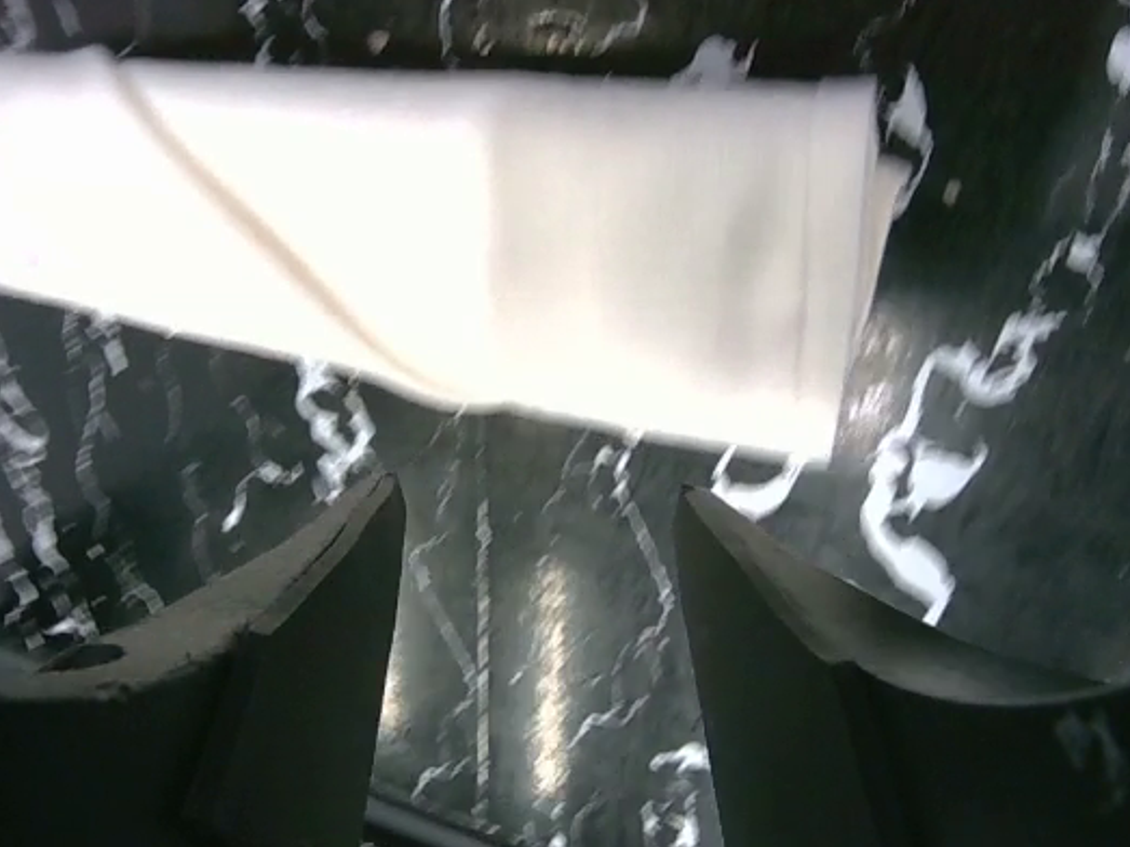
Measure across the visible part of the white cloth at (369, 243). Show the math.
Real size ≈ 7.4 cm
Endpoints: (364, 374), (376, 72)
Size in the image = √((376 − 364)² + (374 − 72)²) = 302 px
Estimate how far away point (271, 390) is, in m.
0.273
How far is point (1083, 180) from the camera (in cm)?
16.4
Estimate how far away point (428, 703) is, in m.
0.313
